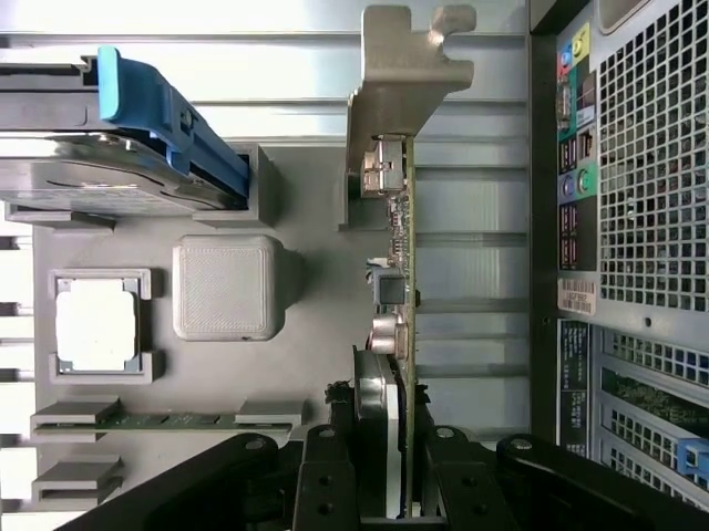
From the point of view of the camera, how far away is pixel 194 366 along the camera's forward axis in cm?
25.7

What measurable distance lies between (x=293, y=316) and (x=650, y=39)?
213 millimetres

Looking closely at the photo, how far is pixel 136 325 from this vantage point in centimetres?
24.2

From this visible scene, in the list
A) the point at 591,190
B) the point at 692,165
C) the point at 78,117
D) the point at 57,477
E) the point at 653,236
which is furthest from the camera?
the point at 57,477

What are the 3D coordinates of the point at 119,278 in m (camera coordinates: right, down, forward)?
(-0.131, 0.004, 0.242)

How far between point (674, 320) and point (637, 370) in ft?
0.201

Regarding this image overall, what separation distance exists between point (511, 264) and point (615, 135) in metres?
0.093

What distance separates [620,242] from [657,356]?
0.052 m

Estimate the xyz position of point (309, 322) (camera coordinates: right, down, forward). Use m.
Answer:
(-0.026, 0.030, 0.258)

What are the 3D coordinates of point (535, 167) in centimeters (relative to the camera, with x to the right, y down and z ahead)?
(10.3, -5.8, 24.5)

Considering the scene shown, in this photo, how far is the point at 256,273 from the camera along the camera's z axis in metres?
0.116

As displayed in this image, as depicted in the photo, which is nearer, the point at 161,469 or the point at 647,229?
the point at 647,229

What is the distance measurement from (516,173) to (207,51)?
199 mm

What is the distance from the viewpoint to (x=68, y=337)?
9.41 inches

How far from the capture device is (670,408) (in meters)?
0.185

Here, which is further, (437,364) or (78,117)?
(437,364)

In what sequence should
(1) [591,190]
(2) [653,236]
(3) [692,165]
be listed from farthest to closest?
(1) [591,190], (2) [653,236], (3) [692,165]

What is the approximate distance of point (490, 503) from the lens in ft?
0.254

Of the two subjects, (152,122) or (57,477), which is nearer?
(152,122)

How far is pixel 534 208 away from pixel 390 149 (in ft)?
0.494

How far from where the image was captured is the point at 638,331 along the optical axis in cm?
17.9

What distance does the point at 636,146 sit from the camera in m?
0.180

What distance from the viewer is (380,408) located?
0.401 feet
